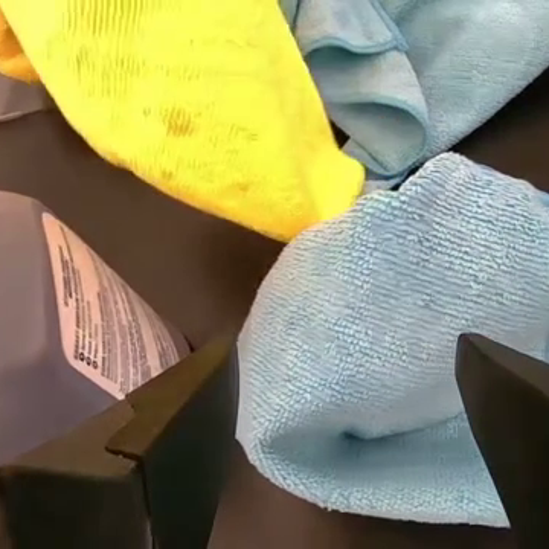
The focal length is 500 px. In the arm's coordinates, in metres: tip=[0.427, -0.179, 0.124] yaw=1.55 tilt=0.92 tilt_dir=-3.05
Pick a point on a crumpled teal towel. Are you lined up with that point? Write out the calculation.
Crumpled teal towel: at (406, 351)
Spot straight below the gripper: (364, 454)
Offset right in the image ~ 0.016 m
Offset up in the image ~ 0.024 m
Image right, in the arm's axes = (cos(yaw), sin(yaw)) = (cos(1.55), sin(1.55)) = (0.021, 1.000)
Image up, in the arm's axes = (-sin(yaw), cos(yaw)) = (-1.000, 0.021)
Move = offset right * image right + offset up * image up = 0.016 * (0.021, 1.000) + 0.024 * (-1.000, 0.021) = (-0.024, 0.017) m
Goal = tip + move = (0.427, -0.179) + (-0.024, 0.017) = (0.403, -0.162) m
Length of the move = sqrt((-0.024)**2 + 0.017**2) = 0.029 m
Lined up (within 0.02 m)? 0.029 >= 0.02, so no
